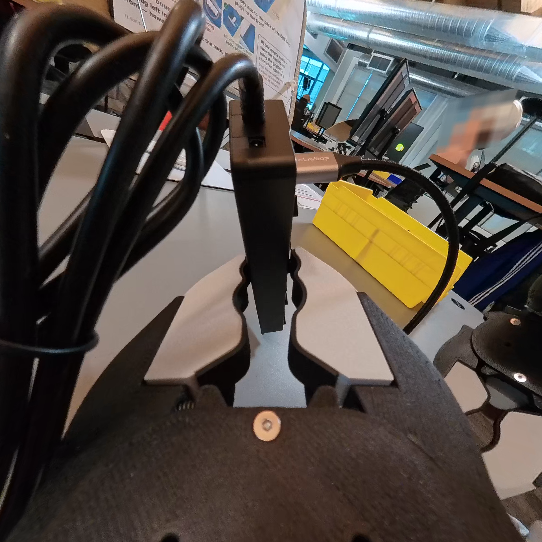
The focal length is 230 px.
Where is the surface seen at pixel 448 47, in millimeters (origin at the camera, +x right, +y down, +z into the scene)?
(3110, -3904, 3973)

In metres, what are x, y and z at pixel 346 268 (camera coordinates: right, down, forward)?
(0.141, -0.006, 0.422)

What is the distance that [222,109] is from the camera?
0.212ft

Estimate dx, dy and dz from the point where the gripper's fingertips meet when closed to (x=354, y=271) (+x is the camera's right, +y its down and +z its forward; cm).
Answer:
(15.6, 1.0, 27.6)

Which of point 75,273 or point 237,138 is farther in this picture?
point 237,138

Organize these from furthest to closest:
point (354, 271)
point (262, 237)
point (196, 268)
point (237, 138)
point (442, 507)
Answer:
point (354, 271), point (196, 268), point (262, 237), point (237, 138), point (442, 507)

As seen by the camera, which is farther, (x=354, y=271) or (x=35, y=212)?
(x=354, y=271)

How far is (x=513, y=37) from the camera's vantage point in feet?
10.01

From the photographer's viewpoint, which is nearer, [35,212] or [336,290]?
[35,212]

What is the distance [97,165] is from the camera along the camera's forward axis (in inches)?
12.37

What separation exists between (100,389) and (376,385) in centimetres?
7.5

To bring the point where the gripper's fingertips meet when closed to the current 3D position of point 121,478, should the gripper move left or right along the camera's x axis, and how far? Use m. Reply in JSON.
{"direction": "left", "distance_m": 0.027}

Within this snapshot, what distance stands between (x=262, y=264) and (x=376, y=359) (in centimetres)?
6.1

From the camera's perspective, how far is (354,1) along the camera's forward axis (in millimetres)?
4350

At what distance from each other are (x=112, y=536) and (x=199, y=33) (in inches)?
3.84

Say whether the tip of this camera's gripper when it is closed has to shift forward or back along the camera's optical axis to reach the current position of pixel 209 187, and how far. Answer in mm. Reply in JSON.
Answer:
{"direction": "forward", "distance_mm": 278}

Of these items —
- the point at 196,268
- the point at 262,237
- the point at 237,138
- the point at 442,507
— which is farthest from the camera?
the point at 196,268

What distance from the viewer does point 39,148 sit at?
0.142ft

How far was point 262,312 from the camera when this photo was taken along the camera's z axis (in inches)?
5.74

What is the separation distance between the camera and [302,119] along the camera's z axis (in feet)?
11.36

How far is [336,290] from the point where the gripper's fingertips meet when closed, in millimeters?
58

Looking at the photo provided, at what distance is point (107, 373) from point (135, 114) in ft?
0.22

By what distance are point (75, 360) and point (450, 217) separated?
0.17m

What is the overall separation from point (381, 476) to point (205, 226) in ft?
1.03

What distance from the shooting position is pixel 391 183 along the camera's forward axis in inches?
136.63

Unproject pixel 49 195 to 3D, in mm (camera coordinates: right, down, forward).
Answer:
(-228, -78, 234)

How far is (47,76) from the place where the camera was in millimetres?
1195
